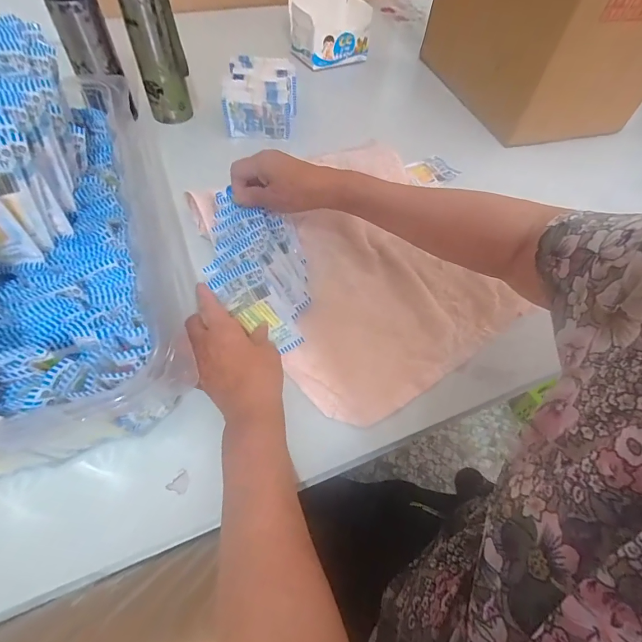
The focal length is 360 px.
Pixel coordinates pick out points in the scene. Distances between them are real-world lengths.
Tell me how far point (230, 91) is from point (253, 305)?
39.4 centimetres

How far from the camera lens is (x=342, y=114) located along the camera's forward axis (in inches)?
38.34

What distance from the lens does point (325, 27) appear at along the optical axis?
782mm

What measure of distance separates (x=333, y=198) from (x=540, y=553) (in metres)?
0.333

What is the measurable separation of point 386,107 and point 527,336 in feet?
2.632

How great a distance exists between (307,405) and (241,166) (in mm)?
272

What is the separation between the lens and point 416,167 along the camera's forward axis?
59.5 centimetres

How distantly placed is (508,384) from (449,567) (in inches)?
7.57

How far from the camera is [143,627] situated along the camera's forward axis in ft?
0.892

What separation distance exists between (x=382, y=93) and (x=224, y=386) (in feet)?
3.063

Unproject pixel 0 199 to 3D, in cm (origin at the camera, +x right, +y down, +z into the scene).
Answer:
(-24.2, -9.2, 27.5)

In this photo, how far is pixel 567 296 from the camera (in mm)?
282

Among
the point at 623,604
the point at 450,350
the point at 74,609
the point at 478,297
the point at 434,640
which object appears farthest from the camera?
the point at 478,297

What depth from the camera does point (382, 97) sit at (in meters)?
0.944

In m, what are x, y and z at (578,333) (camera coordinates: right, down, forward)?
(0.186, 0.009, 0.263)

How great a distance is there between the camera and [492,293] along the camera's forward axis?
45.0 cm

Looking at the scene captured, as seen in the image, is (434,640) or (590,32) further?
(590,32)

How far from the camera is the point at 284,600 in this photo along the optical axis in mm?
187

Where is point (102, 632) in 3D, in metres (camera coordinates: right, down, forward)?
(-0.164, 0.234, 0.273)

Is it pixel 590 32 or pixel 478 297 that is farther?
pixel 590 32

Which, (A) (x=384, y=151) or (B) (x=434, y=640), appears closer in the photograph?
(B) (x=434, y=640)

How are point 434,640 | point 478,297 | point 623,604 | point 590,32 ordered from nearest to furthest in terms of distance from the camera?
point 623,604 < point 434,640 < point 478,297 < point 590,32

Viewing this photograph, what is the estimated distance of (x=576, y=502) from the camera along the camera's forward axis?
0.629ft
